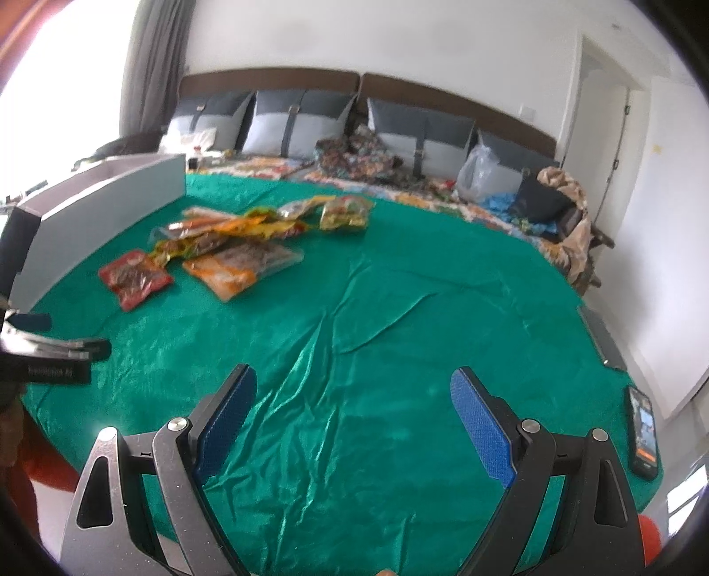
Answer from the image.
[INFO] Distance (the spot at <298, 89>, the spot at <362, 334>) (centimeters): 154
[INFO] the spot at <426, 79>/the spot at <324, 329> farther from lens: spot at <426, 79>
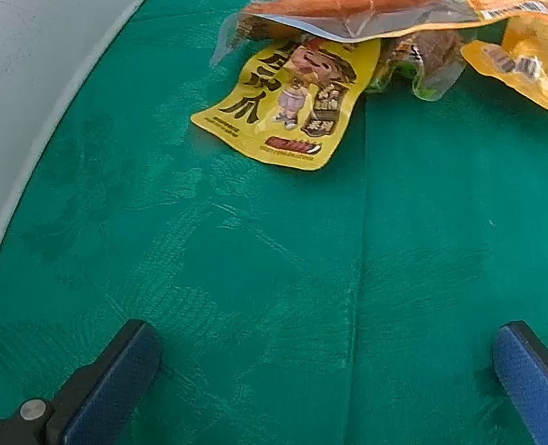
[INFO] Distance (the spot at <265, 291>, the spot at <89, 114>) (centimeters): 14
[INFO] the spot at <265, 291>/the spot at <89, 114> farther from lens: spot at <89, 114>
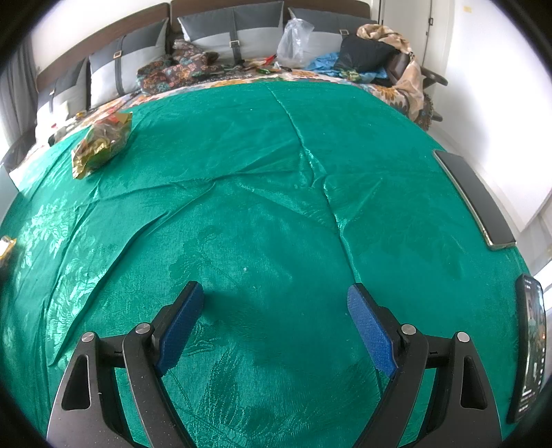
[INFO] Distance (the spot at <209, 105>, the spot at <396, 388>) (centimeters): 39
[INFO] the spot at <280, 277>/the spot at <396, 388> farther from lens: spot at <280, 277>
